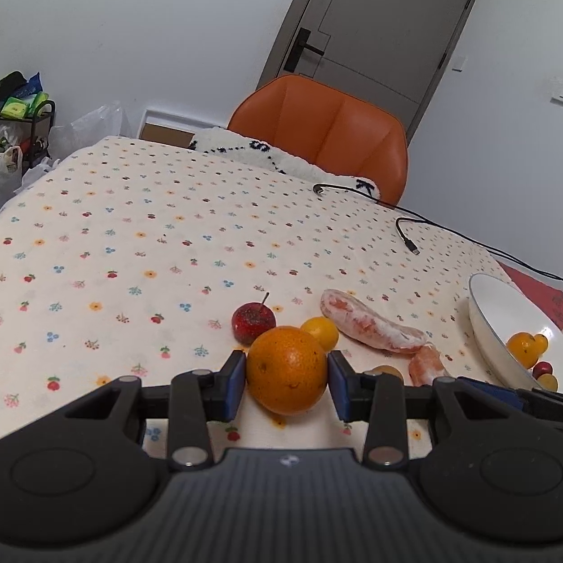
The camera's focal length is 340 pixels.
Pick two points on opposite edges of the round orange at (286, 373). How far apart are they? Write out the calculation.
Physical size ≈ 4.0 cm
Opposite edges: (286, 326), (286, 414)
Size in pixels = 414 − 326 = 88 px
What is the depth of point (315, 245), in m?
0.325
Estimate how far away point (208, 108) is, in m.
1.430
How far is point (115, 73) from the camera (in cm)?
121.3
